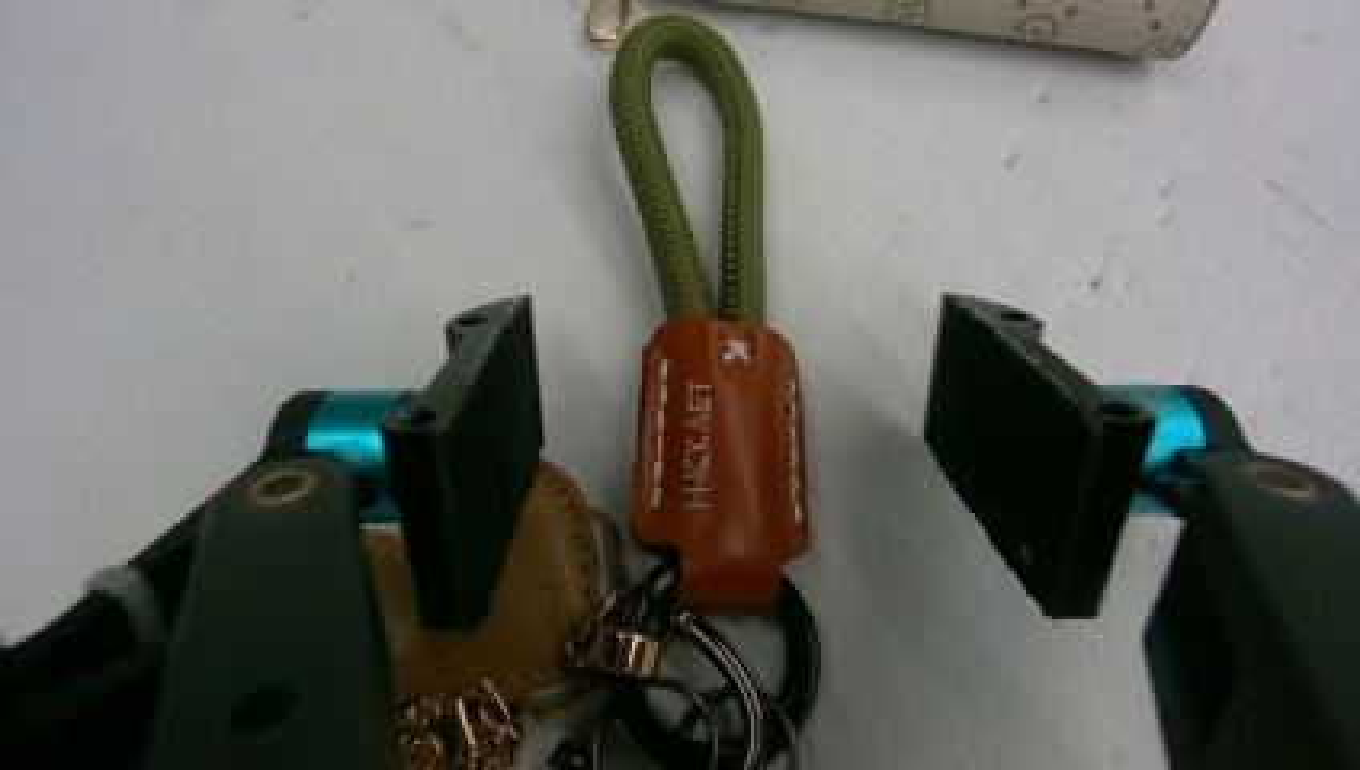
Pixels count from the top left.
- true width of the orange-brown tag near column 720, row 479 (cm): 2.2
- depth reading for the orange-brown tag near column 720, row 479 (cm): 9.1
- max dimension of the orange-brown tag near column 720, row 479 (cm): 3.9
